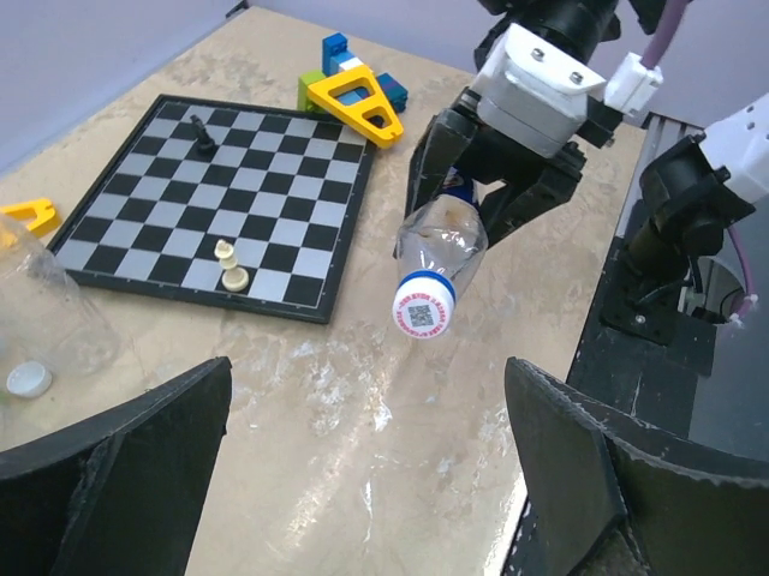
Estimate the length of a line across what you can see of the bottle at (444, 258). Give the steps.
Real span ≈ 4.8 cm
Edge pixels: (398, 234), (473, 274)
Span in the image = √((473 − 398)² + (274 − 234)²) = 85 px
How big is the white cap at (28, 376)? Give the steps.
Real span ≈ 3.3 cm
Edge pixels: (28, 361), (28, 397)
Span in the image = 397 − 361 = 36 px
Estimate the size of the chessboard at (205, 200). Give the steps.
Real span ≈ 31.5 cm
Edge pixels: (93, 182), (354, 224)
Span in the image = √((354 − 93)² + (224 − 182)²) = 264 px
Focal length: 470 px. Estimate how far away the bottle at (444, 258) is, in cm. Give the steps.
Distance from the camera = focal length × real span ÷ span in the image = 470 × 4.8 ÷ 85 = 26.5 cm
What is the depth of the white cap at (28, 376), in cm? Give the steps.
Distance from the camera = focal length × real span ÷ span in the image = 470 × 3.3 ÷ 36 = 43.1 cm
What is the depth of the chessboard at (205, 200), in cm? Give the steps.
Distance from the camera = focal length × real span ÷ span in the image = 470 × 31.5 ÷ 264 = 56.1 cm
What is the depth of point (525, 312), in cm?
49.5
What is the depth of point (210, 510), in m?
0.377
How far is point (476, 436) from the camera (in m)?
0.420
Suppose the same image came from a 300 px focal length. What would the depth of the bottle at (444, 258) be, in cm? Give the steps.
Distance from the camera = focal length × real span ÷ span in the image = 300 × 4.8 ÷ 85 = 16.9 cm
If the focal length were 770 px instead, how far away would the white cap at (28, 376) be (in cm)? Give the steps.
Distance from the camera = focal length × real span ÷ span in the image = 770 × 3.3 ÷ 36 = 70.6 cm
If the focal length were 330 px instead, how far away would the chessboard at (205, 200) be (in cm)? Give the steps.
Distance from the camera = focal length × real span ÷ span in the image = 330 × 31.5 ÷ 264 = 39.4 cm
